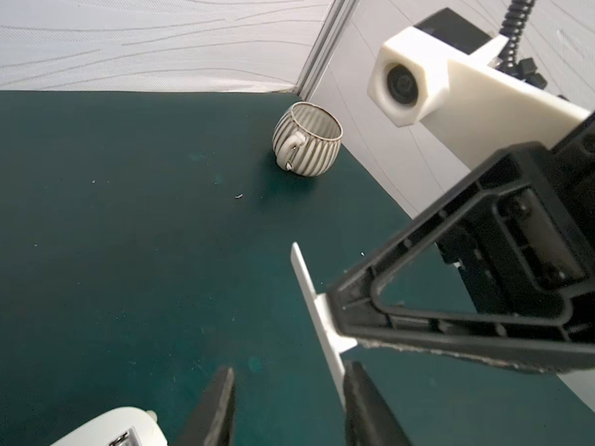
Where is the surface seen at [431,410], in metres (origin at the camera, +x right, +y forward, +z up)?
(0.139, 0.360, -0.181)

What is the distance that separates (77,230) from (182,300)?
0.373 ft

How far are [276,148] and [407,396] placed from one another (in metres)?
0.328

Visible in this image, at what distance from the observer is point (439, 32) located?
0.135m

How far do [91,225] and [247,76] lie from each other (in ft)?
1.339

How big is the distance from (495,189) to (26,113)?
1.483 ft

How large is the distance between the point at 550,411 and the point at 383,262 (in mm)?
480

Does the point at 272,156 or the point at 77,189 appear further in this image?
the point at 272,156

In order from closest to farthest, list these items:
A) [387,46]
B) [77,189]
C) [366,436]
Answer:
[366,436] → [387,46] → [77,189]

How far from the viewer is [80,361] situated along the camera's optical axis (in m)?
0.244

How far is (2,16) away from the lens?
1.089 feet

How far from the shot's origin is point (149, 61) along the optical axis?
1.533ft

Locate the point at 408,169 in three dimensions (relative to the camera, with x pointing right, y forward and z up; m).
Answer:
(0.209, 0.627, 0.097)

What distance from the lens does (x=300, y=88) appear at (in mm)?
708

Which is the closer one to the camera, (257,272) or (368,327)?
(368,327)

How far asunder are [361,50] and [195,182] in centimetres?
43.7

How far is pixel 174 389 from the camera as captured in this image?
26.2 cm

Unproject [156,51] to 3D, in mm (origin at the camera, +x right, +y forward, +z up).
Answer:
(-206, 465, 236)

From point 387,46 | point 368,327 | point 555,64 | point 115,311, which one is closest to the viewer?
point 368,327

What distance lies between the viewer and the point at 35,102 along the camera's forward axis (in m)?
0.371

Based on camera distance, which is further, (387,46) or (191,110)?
(191,110)

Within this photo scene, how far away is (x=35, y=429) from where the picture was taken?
0.213 metres

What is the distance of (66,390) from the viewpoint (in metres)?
0.231
